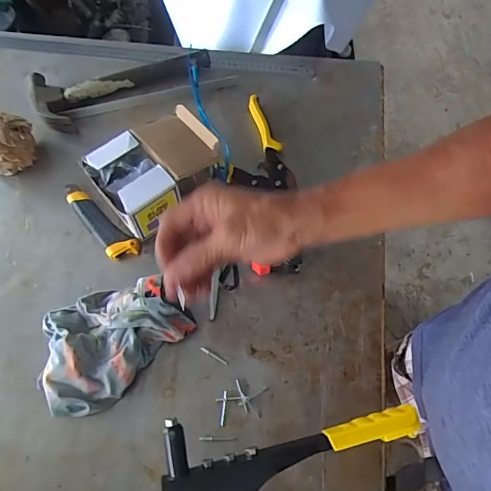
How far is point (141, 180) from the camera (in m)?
0.571
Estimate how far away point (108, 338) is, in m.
0.511
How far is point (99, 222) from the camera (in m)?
0.611
